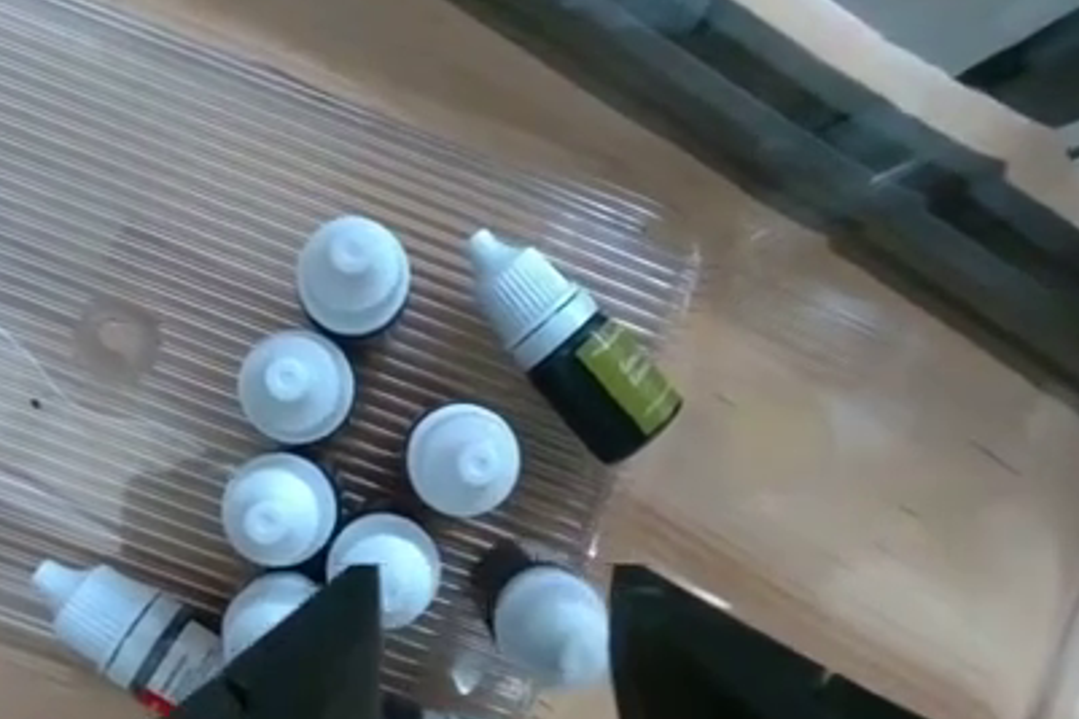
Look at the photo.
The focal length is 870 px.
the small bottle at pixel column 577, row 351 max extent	1.8 inches.
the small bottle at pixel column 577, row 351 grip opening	0.6 inches.
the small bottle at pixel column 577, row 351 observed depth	5.6 inches.
